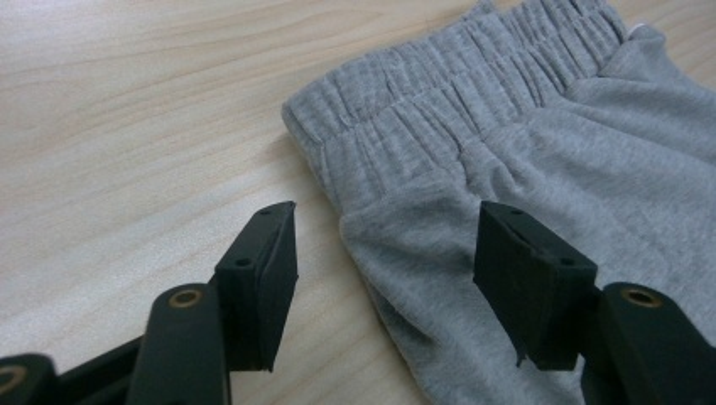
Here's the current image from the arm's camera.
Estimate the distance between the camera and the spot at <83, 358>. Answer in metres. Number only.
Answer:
0.104
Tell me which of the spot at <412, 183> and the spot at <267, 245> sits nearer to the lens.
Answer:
spot at <267, 245>
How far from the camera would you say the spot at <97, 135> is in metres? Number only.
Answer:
0.123
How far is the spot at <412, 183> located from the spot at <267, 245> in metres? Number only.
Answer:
0.049
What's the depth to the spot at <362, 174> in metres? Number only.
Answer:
0.111
